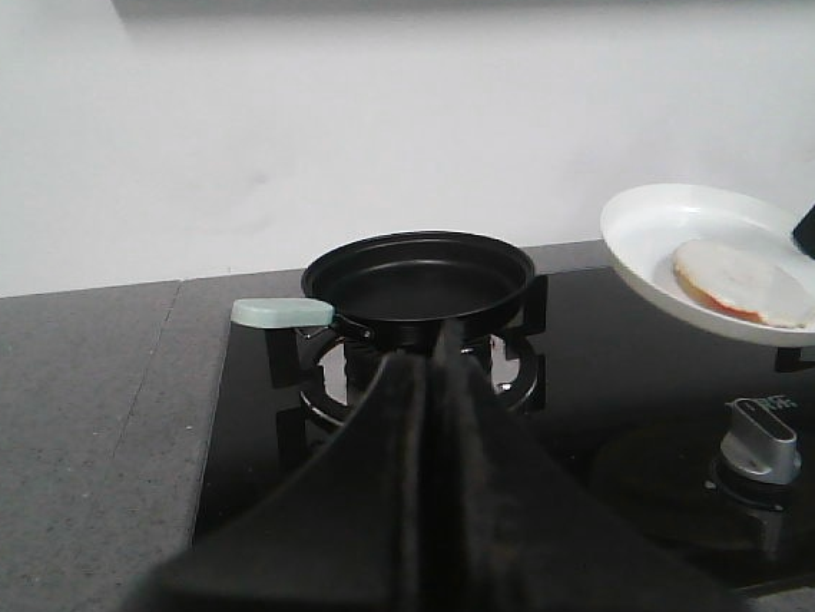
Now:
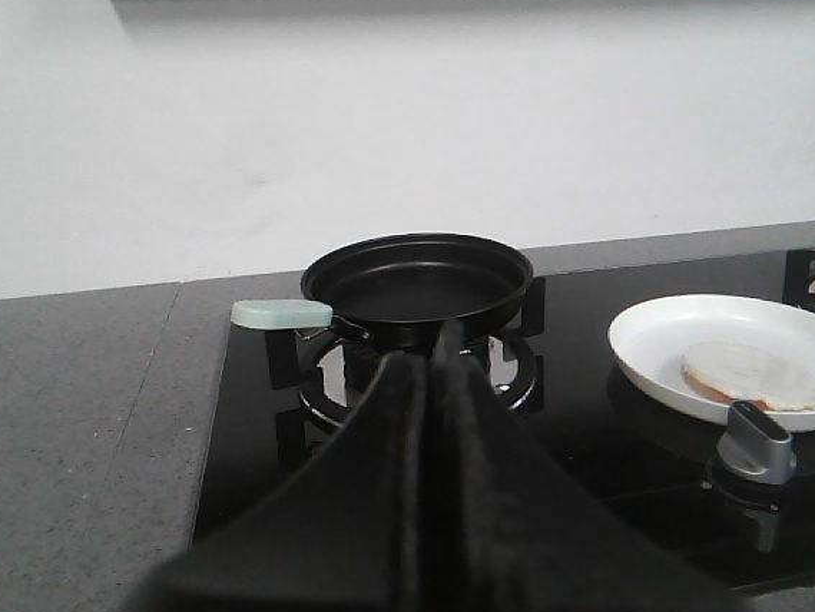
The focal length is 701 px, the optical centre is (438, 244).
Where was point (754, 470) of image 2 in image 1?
[758, 470]
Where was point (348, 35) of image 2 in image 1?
[349, 32]
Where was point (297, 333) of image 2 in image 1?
[298, 331]
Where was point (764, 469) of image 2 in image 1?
[768, 468]
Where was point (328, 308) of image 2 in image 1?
[329, 307]
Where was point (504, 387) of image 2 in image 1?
[506, 386]
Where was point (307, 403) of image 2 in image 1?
[307, 402]
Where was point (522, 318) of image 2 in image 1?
[523, 317]
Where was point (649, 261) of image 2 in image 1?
hidden
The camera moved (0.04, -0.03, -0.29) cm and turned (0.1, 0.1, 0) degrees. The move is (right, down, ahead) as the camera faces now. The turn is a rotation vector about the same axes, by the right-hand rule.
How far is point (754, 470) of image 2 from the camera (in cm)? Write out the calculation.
In image 1: (758, 470)
Lens distortion: small
With the camera's turn undone = (758, 470) rotated by (-0.1, -0.1, 0) degrees = (757, 471)
Disparity in x = 757 - 754 = 3 px, too small to triangulate
Depth by eye ≈ 39.5 cm
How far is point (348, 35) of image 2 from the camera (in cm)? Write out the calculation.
In image 1: (349, 32)
Lens distortion: small
With the camera's turn undone = (349, 32) rotated by (-0.1, -0.1, 0) degrees = (348, 33)
Disparity in y = 33 - 35 = -2 px, too small to triangulate
Depth by eye ≈ 69.5 cm
